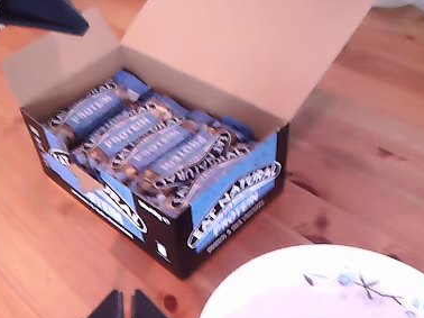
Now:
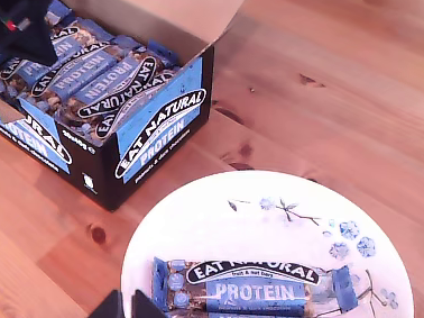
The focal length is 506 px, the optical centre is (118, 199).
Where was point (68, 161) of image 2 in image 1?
[143, 229]
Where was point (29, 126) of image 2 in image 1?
[107, 195]
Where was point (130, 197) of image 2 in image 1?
[203, 266]
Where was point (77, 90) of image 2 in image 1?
[154, 162]
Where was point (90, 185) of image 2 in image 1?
[163, 254]
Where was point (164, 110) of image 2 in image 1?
[238, 183]
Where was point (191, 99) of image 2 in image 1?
[265, 172]
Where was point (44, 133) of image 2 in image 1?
[121, 202]
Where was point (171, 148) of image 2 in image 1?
[244, 220]
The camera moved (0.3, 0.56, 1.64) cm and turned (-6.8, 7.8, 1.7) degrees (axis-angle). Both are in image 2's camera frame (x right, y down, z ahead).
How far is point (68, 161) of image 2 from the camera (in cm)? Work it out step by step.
Match in image 1: (143, 229)
Lens distortion: small
With the camera's turn undone = (143, 229) rotated by (6.8, -7.8, -1.7) degrees = (74, 169)
Shift in y = 169 - 161 = 8 px, too small to triangulate
Depth by eye: about 42.9 cm
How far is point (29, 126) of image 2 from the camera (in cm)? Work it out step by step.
Match in image 1: (107, 195)
Lens distortion: small
With the camera's turn undone = (107, 195) rotated by (6.8, -7.8, -1.7) degrees = (36, 135)
Shift in y = 135 - 126 = 9 px, too small to triangulate
Depth by eye: about 43.8 cm
